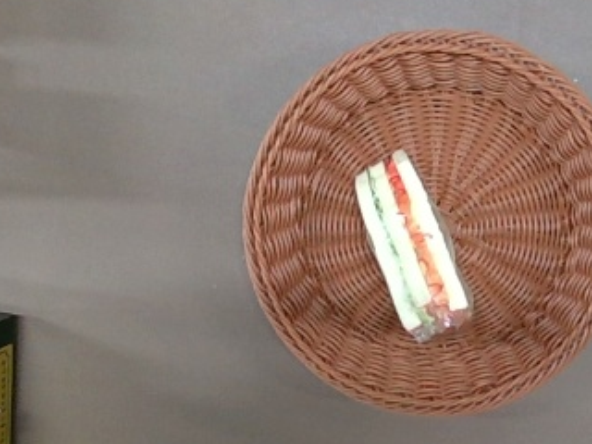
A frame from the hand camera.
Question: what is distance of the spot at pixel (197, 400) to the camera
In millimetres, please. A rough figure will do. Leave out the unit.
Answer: 648

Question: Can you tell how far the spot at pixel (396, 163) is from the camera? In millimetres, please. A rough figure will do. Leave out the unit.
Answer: 555

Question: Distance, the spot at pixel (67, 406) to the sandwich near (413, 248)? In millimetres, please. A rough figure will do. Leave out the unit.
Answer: 365

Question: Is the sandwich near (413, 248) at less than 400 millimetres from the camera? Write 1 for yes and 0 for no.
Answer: 0

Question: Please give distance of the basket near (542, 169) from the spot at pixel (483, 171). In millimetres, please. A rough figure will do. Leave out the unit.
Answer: 48

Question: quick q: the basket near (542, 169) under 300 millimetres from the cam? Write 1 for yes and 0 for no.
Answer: 0

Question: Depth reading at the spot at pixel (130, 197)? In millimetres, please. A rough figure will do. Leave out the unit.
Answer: 640

